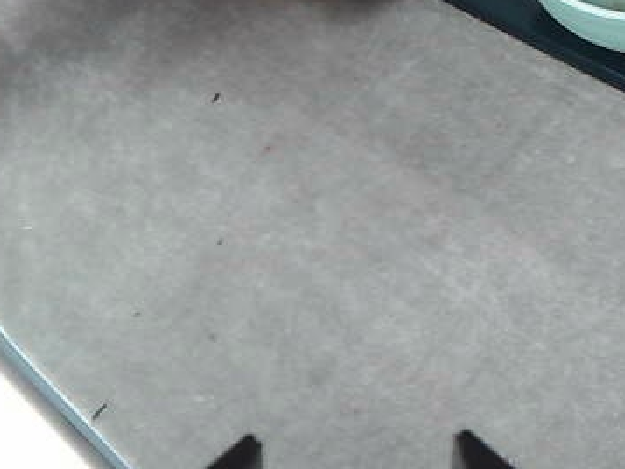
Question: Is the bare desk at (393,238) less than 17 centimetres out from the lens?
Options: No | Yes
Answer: No

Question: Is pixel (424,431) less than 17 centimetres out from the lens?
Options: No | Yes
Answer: No

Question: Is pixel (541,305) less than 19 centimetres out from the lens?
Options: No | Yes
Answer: No

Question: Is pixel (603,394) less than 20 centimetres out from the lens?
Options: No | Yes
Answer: No

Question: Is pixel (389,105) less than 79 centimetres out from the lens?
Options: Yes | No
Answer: Yes

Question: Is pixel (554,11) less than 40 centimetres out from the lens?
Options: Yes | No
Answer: Yes

